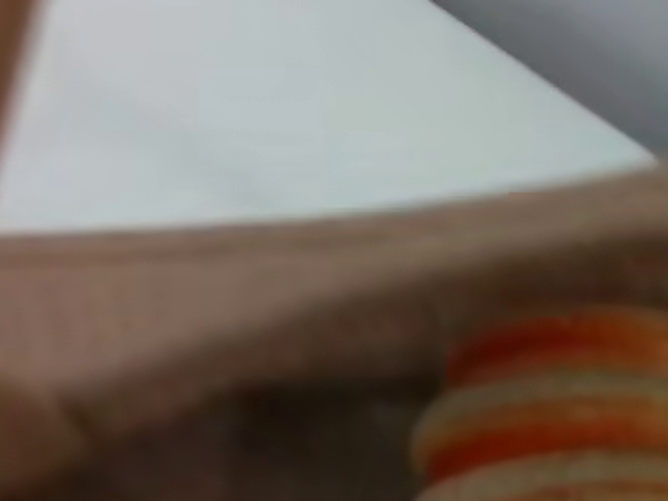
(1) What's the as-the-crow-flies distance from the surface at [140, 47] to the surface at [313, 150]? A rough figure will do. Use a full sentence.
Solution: The direct distance between the surface at [140, 47] and the surface at [313, 150] works out to 9 cm.
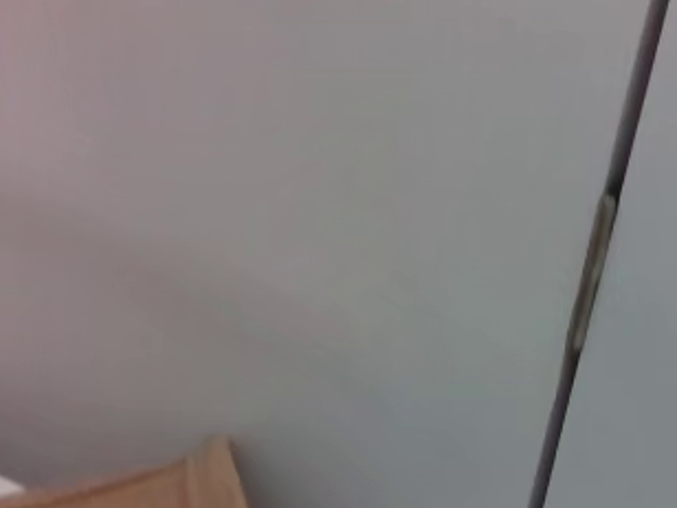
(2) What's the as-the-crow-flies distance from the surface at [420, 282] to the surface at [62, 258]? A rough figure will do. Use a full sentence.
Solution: The direct distance between the surface at [420, 282] and the surface at [62, 258] works out to 13 cm.
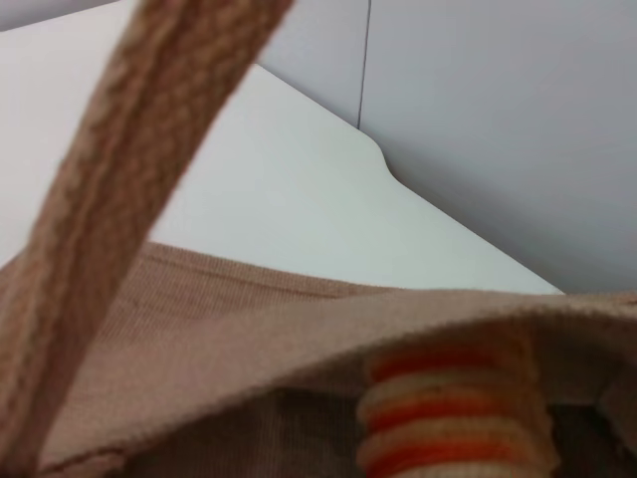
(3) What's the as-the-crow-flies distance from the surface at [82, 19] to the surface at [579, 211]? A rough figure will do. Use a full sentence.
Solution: The direct distance between the surface at [82, 19] and the surface at [579, 211] works out to 55 cm.
